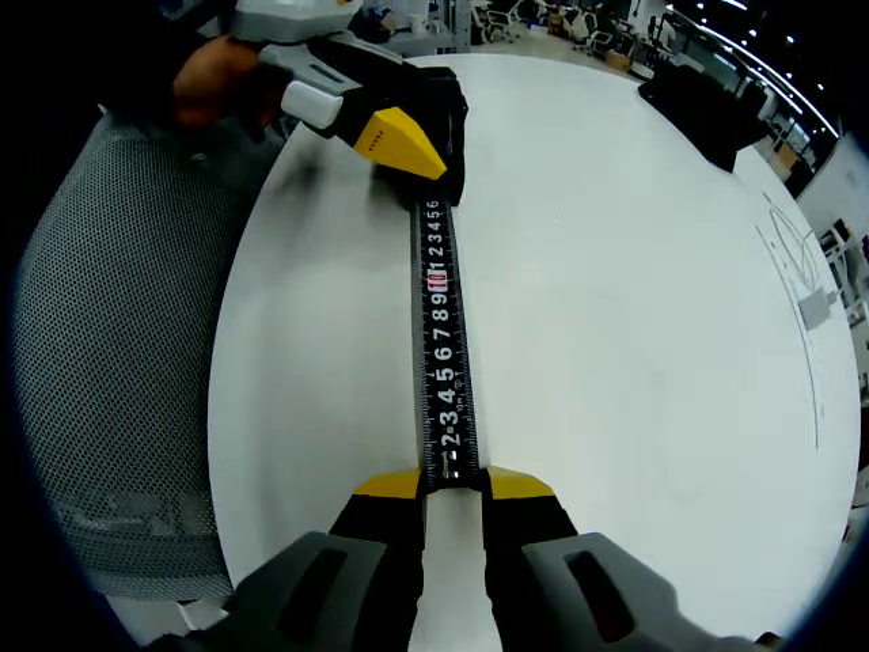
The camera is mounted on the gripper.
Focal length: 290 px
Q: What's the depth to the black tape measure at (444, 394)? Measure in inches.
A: 4.9 in
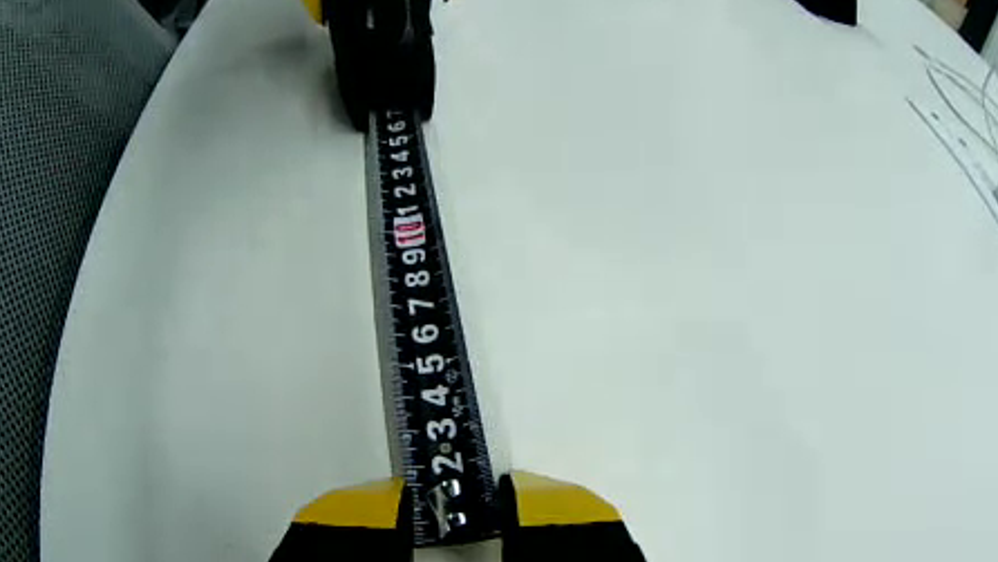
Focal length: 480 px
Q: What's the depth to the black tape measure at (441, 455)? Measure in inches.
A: 4.8 in
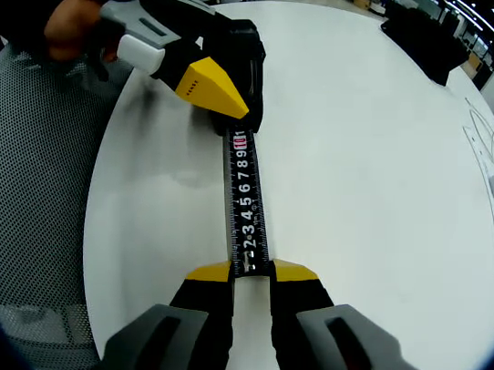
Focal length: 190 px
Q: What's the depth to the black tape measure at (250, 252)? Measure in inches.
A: 4.6 in
